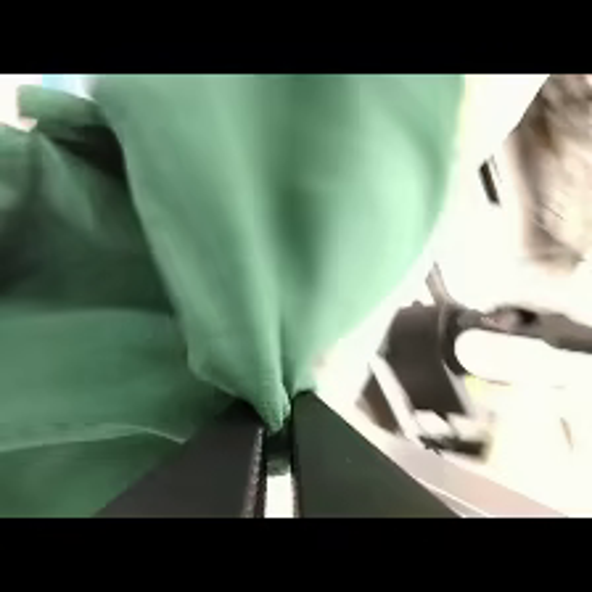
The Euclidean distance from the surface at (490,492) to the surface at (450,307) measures 10.3 inches.
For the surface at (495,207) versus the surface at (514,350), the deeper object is the surface at (495,207).
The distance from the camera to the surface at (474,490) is 19.2 inches.
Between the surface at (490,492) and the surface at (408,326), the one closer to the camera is the surface at (490,492).
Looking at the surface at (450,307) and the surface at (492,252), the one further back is the surface at (492,252).
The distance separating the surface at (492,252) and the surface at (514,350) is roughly 16.9 inches.
